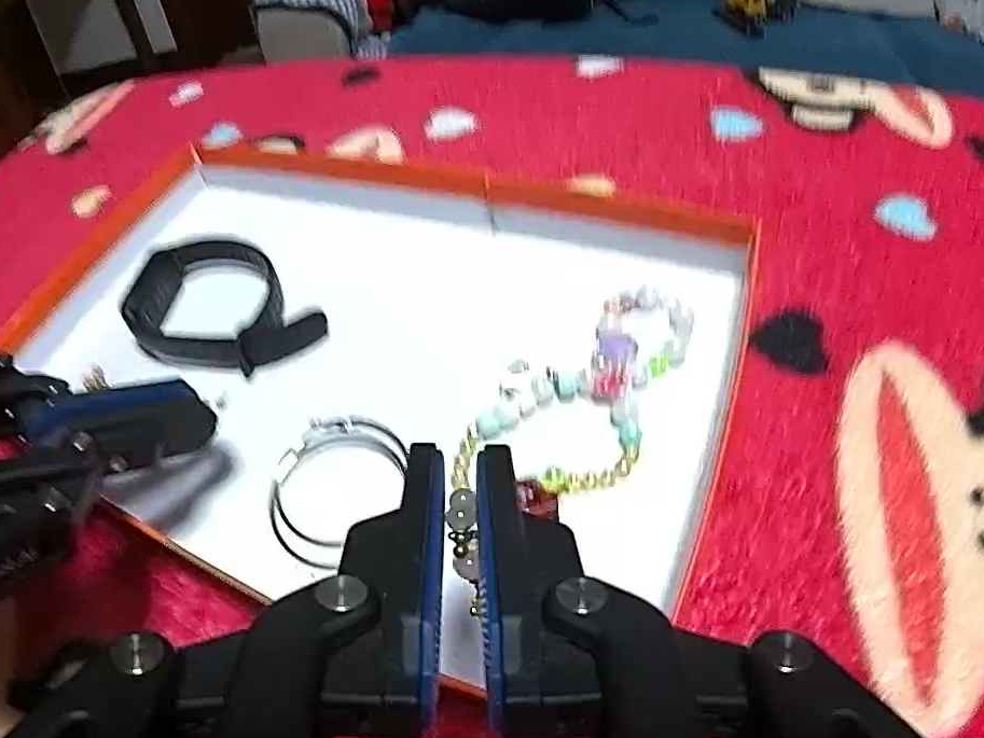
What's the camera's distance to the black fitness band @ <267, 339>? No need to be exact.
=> The camera is 252mm from the black fitness band @ <267, 339>.
